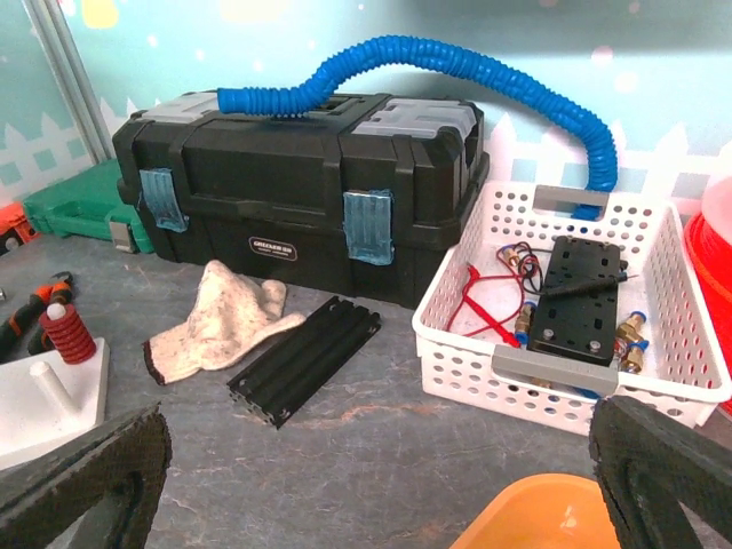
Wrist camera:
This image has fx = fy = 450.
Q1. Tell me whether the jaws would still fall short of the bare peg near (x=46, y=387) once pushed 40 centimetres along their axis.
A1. Nope.

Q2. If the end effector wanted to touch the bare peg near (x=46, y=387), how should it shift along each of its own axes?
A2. 24.7 centimetres left, 15.7 centimetres down and 18.6 centimetres forward.

